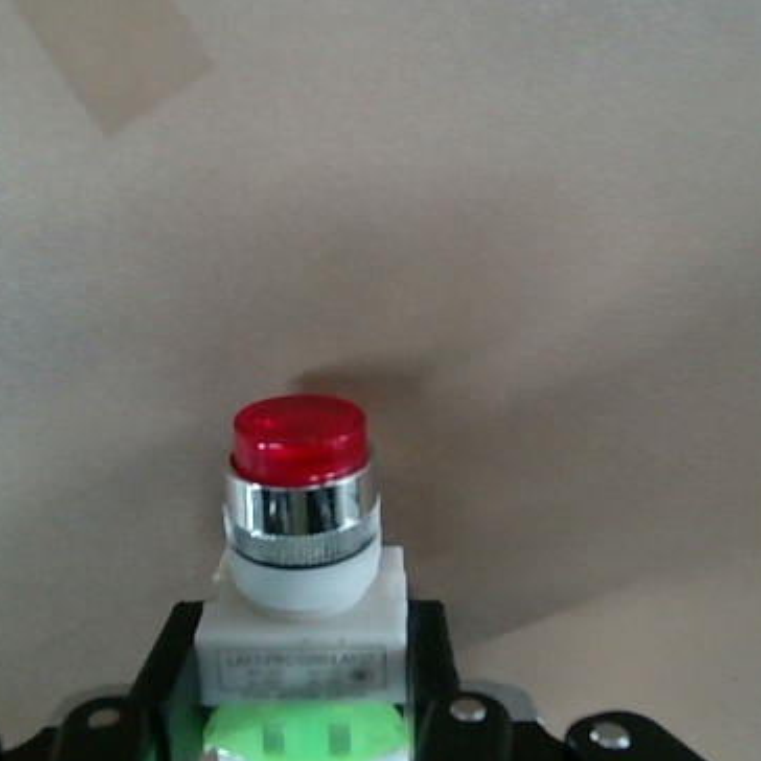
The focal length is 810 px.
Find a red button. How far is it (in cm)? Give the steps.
Position in the image: (291, 437)
Edge pixels: (235, 441), (366, 441)
Apparent size = 366 - 235 = 131 px
Real size ≈ 2.2 cm
Depth = focal length × real size / apparent size = 810 × 2.2 / 131 = 13.6 cm
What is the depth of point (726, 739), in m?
0.17
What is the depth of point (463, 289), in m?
0.15
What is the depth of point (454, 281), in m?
0.15
